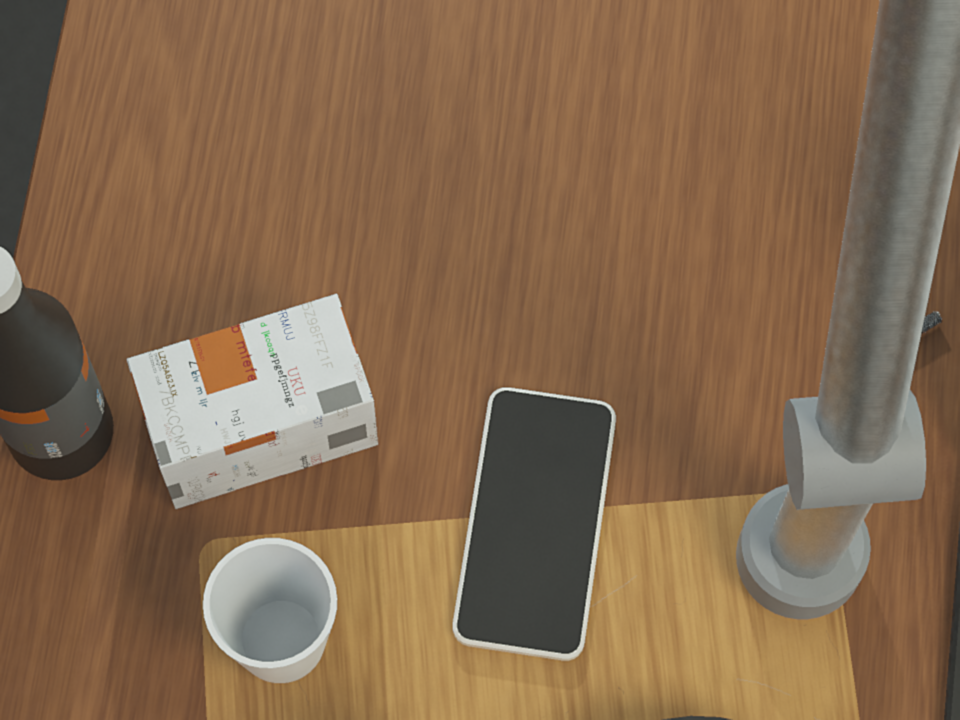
From where this photo was taken, how far away is the cup at (271, 608) (feet)?
4.3 ft
Need depth of the box at (255, 401) from the camera. I need it in feet.
4.2 ft
what depth is point (8, 422) at
I need it in feet.
4.1 ft
